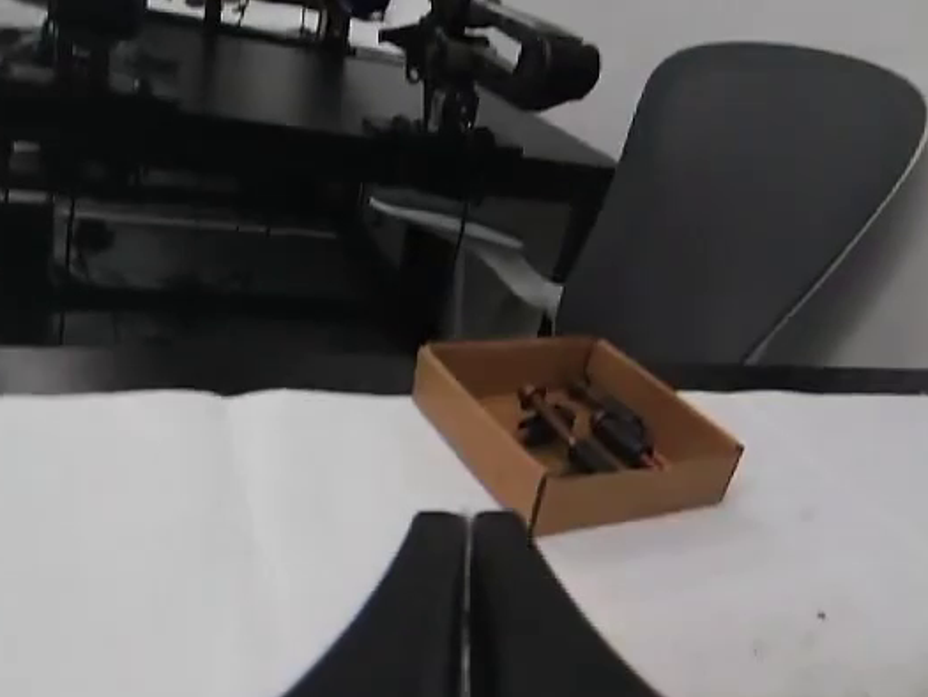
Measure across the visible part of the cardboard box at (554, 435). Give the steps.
True span ≈ 17.1 cm
Endpoints: (448, 440), (720, 429)
Span in pixels = √((720 − 448)² + (440 − 429)²) = 272 px
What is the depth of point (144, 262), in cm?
263.5
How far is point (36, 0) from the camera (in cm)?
158.9
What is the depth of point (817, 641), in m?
0.441
